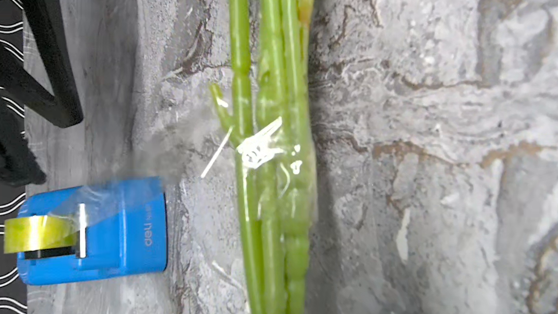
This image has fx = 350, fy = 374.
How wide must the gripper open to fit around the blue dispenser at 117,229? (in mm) I'd estimate 48 mm.
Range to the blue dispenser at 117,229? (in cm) The blue dispenser at 117,229 sits about 17.6 cm away.
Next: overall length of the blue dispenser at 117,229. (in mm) I'd guess 94 mm.
